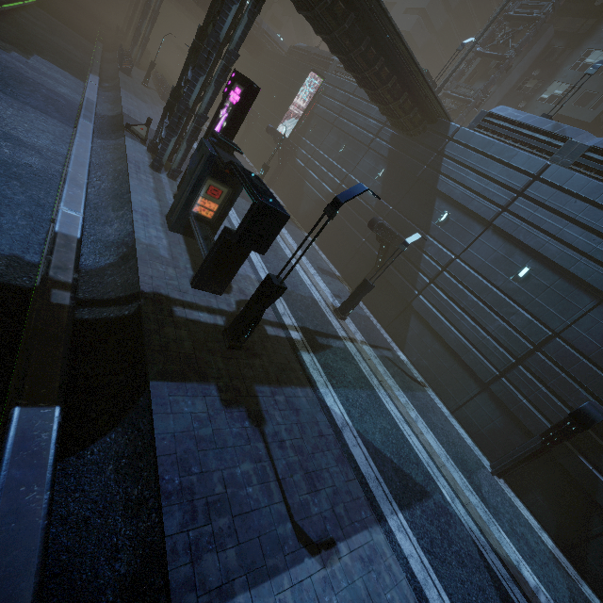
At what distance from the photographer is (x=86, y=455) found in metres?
5.51

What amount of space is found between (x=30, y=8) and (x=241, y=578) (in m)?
51.6

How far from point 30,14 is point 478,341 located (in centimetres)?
4864

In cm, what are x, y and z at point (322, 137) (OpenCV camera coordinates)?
(200, -1548, 2839)

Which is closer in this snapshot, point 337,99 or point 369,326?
point 369,326

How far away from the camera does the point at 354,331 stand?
15.9 meters

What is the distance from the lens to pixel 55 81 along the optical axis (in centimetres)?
1970

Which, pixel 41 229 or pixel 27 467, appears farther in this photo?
pixel 41 229

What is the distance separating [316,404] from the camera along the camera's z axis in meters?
9.24

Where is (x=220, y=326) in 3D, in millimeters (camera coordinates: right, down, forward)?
(-2474, 767, 9258)

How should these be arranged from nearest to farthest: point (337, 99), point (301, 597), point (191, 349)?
point (301, 597) → point (191, 349) → point (337, 99)

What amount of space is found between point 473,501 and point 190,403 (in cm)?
1053

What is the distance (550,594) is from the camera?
930 cm

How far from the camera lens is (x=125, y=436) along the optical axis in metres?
5.80

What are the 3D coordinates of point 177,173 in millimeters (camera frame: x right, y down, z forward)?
(-6575, -6775, 16000)

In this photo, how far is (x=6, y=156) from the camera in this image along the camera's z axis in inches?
427

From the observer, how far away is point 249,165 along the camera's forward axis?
3500 centimetres

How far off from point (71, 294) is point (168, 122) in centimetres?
1274

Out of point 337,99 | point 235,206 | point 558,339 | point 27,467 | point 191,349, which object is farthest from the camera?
point 337,99

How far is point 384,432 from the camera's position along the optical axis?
34.1ft

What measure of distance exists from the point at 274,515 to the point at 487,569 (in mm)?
7083

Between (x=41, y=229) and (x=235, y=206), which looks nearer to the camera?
(x=41, y=229)

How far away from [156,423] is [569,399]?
50.4 ft
